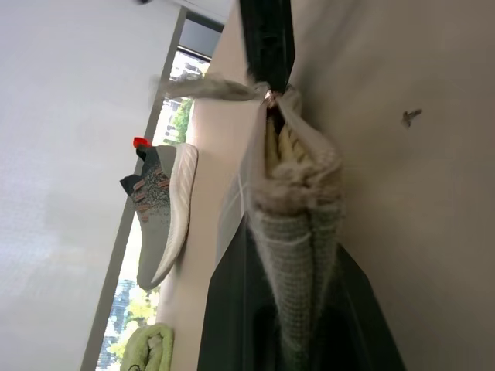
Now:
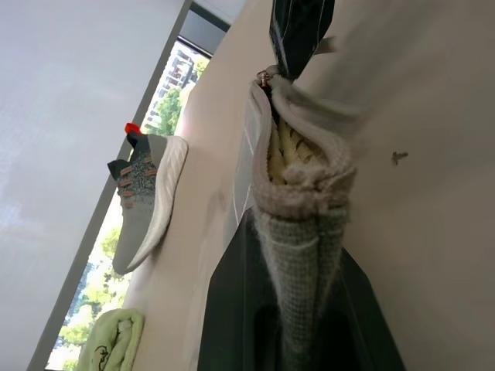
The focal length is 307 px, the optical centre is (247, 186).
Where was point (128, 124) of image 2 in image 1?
[135, 139]
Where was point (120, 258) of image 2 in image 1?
[143, 273]
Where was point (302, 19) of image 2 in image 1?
moved
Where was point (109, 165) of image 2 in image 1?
[121, 181]
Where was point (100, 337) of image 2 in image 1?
[132, 356]
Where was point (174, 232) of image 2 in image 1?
[192, 240]
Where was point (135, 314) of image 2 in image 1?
[164, 329]
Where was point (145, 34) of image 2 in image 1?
[146, 49]
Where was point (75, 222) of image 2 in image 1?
[102, 243]
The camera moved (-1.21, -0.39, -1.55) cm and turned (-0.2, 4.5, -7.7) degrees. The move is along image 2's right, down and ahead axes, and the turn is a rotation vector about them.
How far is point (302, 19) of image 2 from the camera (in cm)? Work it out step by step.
Match in image 1: it moved, so can't triangulate
Depth by eye ≈ 12.7 cm
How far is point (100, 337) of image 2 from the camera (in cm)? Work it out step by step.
Match in image 1: (132, 356)
Lens distortion: small
With the camera's turn undone = (132, 356) rotated by (0.2, -4.5, 7.7) degrees = (81, 342)
Shift in x = 81 - 100 = -19 px
Pixels from centre = 81 - 247 = -166 px
Depth = (focal length × move right - pixels from centre × move ahead) / shift = (307 × (-1.21) - (-166) × (-1.55)) / (-19) = (-371.47 - 257.3) / (-19) = -628.77 / (-19) = 33.1 cm
